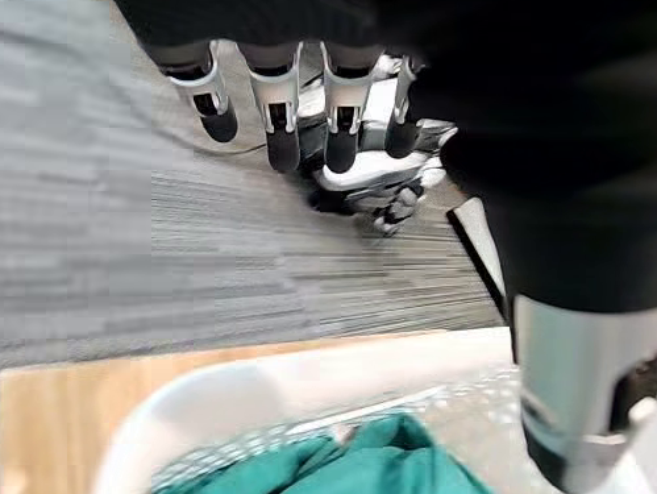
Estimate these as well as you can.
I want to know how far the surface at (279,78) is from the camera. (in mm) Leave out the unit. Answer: 140
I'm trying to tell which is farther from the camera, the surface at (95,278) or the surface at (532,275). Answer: surface at (95,278)
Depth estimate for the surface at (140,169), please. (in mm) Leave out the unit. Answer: 867
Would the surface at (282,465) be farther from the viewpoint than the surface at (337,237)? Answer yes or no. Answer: no
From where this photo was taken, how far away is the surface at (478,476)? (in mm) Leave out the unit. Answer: 259
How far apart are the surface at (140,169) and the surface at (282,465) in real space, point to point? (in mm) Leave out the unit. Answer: 802
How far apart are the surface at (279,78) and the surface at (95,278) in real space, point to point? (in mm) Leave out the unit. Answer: 679
